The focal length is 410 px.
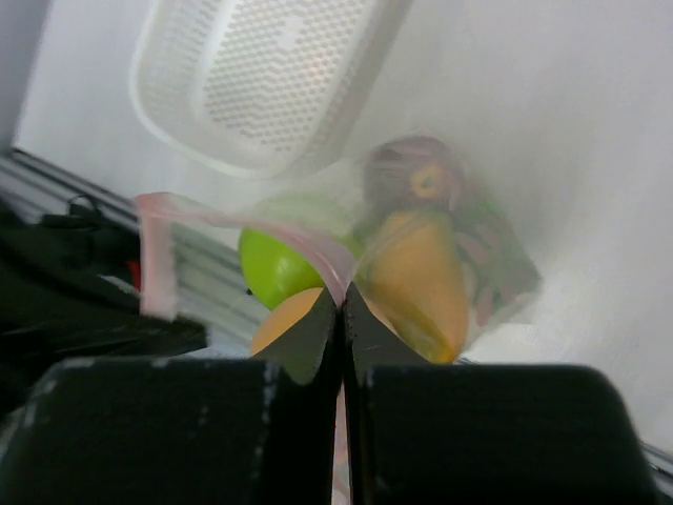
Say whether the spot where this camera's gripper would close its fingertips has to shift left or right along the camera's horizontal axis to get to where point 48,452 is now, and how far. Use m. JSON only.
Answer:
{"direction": "left", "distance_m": 0.021}

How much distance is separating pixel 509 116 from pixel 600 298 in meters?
0.210

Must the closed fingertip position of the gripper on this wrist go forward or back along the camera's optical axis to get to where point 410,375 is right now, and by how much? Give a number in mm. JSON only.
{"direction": "back", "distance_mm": 115}

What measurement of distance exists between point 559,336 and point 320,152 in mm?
333

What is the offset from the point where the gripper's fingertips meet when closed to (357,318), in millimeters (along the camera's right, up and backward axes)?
(5, -3, 36)

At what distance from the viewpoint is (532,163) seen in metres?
0.428

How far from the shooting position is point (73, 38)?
60.1 centimetres

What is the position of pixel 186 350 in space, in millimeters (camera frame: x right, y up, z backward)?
(-87, -59, -227)

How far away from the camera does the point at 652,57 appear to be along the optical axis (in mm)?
399

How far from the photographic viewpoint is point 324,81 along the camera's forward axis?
1.562 feet

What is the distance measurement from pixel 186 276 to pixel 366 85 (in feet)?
1.099

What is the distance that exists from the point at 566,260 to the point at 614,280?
50mm

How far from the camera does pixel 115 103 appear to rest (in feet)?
1.896

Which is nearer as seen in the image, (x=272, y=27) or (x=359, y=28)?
(x=359, y=28)

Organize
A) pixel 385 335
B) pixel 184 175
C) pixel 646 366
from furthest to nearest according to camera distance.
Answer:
pixel 184 175
pixel 646 366
pixel 385 335

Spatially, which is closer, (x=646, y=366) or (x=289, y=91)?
(x=646, y=366)

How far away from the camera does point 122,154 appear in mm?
576

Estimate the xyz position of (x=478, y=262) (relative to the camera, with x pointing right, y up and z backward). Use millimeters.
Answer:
(145, -19, -439)

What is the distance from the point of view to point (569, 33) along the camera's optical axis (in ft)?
1.369

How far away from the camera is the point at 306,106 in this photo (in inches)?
19.07

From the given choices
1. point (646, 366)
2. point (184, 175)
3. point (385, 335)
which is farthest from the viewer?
point (184, 175)

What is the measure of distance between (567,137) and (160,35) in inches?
18.07

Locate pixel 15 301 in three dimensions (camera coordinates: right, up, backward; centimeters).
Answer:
(-12.8, -2.3, -15.8)

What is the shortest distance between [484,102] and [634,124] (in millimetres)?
145

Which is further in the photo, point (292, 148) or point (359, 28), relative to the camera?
point (292, 148)

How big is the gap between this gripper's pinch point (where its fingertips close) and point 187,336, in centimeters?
11.4

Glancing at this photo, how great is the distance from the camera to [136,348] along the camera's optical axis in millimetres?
205
